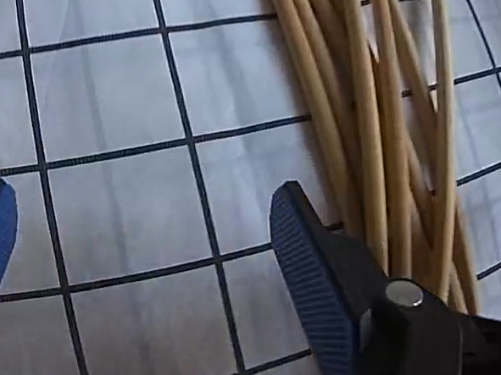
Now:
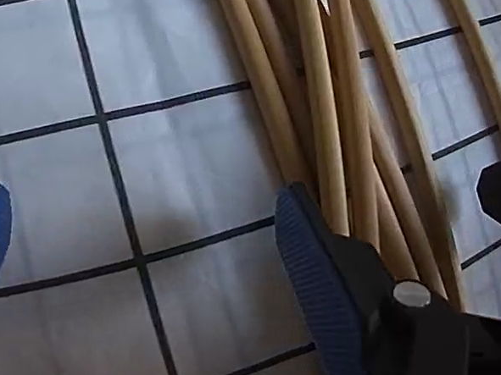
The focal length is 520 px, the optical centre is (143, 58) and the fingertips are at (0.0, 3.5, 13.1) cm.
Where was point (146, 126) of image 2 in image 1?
[226, 148]
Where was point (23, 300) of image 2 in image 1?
[118, 290]
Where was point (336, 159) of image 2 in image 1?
[379, 182]
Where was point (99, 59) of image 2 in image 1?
[189, 91]
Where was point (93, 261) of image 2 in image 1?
[179, 258]
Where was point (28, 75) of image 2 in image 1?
[129, 102]
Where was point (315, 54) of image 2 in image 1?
[365, 92]
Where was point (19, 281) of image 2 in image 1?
[115, 274]
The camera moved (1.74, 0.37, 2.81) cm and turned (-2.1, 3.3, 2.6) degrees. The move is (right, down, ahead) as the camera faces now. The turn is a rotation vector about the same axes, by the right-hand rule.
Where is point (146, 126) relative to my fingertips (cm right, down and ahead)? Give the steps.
In image 1: (226, 148)
Lens distortion: small
Corrected for the turn = (226, 148) rotated by (2.1, -3.3, -2.6) degrees = (199, 125)
Shift in x = 199 − 146 = 53 px
Pixels from centre = 199 − 143 = 56 px
Depth = (focal length × move right − pixels from centre × move ahead) ÷ shift = (520 × 1.74 − 56 × 2.81) ÷ 53 = (904.8 − 157.36) ÷ 53 = 747.44 ÷ 53 = 14.1 cm
Right of the camera = (x − centre x) × depth ÷ focal length = (146 − 143) × 14.1 ÷ 520 = 0.1 cm
Down from the camera = (y − centre y) × depth ÷ focal length = (126 − 58) × 14.1 ÷ 520 = 1.8 cm
Offset = (right, down, depth) − fingertips = (0.1, 1.8, 14.1) − (0.0, 3.5, 13.1) = (0.1, -1.7, 1.0) cm
Between the fingers? maybe
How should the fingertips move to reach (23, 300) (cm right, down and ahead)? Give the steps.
In image 1: (118, 290)
Lens distortion: too large to triangulate
Depth by eye ≈ 11.8 cm
Right of the camera ≈ -3.0 cm
Down from the camera ≈ 6.1 cm
Offset = (right, down, depth) − fingertips = (-3.0, 6.1, 11.8) − (0.0, 3.5, 13.1) = (-3.0, 2.6, -1.3) cm
Between the fingers? no
